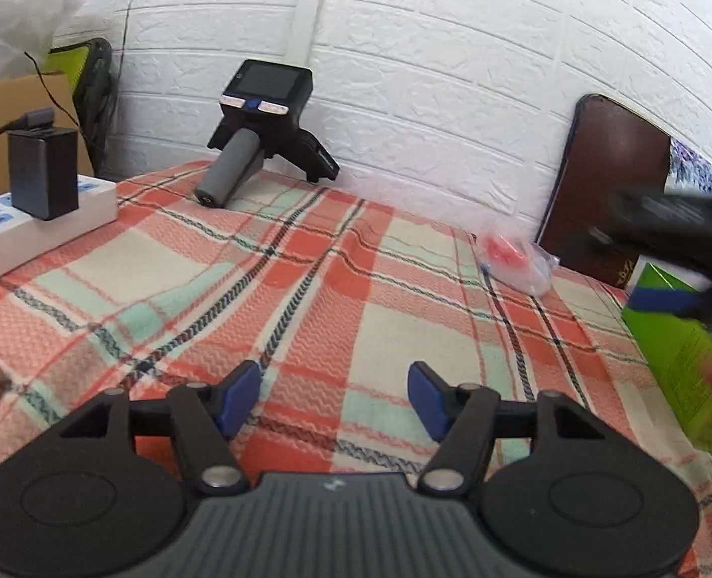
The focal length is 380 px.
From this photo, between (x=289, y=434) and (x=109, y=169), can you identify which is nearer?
(x=289, y=434)

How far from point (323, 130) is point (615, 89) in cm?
42.2

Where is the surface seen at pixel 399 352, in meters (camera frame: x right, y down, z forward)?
(0.024, 0.035, 0.205)

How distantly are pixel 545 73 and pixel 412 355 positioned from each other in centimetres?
42.6

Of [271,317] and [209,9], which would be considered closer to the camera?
[271,317]

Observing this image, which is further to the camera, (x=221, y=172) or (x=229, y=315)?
(x=221, y=172)

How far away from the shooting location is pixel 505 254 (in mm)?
335

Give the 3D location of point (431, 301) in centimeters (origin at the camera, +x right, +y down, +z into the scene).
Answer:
(5.4, 0.9, 26.6)

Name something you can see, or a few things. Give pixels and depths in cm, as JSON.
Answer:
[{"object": "white brick wall", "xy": [442, 58], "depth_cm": 40.3}, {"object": "black adapter", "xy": [42, 172], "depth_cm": 15.2}]

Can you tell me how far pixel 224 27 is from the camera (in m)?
0.41

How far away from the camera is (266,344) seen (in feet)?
0.60

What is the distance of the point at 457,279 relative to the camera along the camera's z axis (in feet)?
1.04

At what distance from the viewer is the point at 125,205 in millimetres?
278

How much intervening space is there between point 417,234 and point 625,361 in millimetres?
246

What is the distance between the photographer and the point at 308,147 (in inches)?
15.40

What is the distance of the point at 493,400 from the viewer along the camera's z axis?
0.311 feet

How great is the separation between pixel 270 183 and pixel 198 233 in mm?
167

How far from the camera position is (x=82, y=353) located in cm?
12.5
